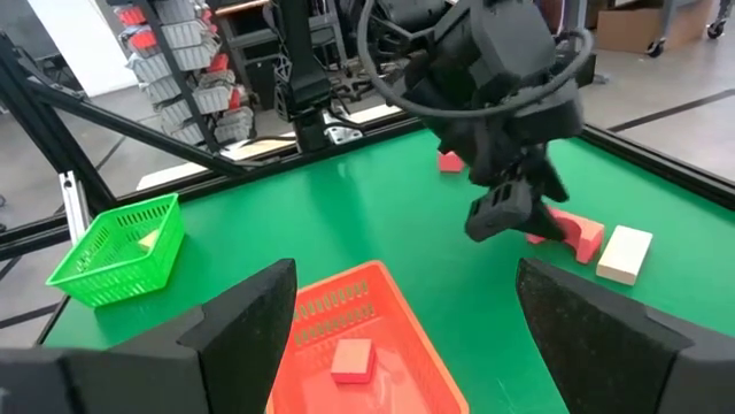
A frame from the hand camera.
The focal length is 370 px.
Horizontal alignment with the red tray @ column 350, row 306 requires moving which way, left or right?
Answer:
left
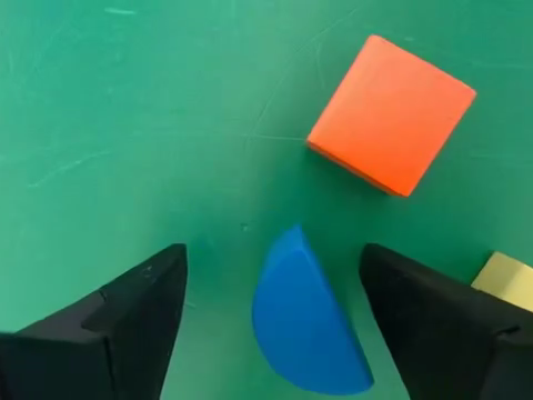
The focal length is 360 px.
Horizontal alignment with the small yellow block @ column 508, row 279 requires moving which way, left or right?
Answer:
right
